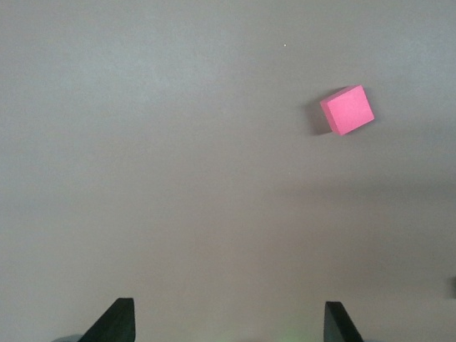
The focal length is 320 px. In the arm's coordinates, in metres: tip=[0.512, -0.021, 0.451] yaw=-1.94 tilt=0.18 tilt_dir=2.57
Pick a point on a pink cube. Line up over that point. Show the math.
Pink cube: pixel (348, 109)
Going straight down, the gripper lands at: (253, 166)
Offset right in the picture ≈ 0.154 m
Offset up in the picture ≈ 0.100 m
Picture right, in the arm's axes = (cos(yaw), sin(yaw)) = (cos(-1.94), sin(-1.94)) = (-0.361, -0.933)
Picture up, in the arm's axes = (-sin(yaw), cos(yaw)) = (0.933, -0.361)
Move = offset right * picture right + offset up * picture up = 0.154 * (-0.361, -0.933) + 0.100 * (0.933, -0.361) = (0.038, -0.180) m
Goal = tip + move = (0.512, -0.021) + (0.038, -0.180) = (0.550, -0.201) m
Length of the move = sqrt(0.038^2 + (-0.180)^2) = 0.184 m
Lined up already (within 0.02 m)? 0.184 >= 0.02, so no
